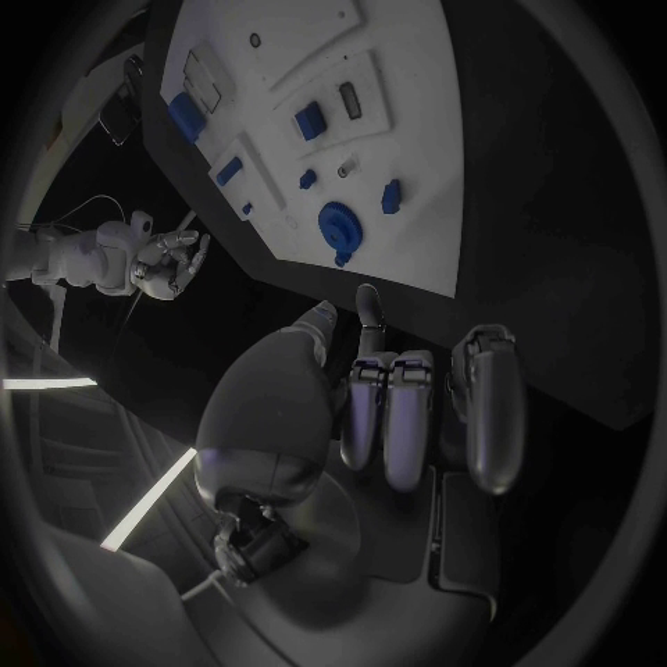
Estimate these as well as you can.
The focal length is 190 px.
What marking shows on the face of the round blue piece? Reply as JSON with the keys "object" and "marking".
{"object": "round blue piece", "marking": "concentric rings"}
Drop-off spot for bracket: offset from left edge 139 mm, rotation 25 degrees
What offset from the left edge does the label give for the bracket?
139 mm
pixel [443, 338] further than 18 in from cam
No
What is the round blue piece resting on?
a white tabletop
Guess how far the peg located at [391, 198] is from the lens. Measure in inches. Tell me briefly.
Maybe 5.6 in.
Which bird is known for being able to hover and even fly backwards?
the hummingbird
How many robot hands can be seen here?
two
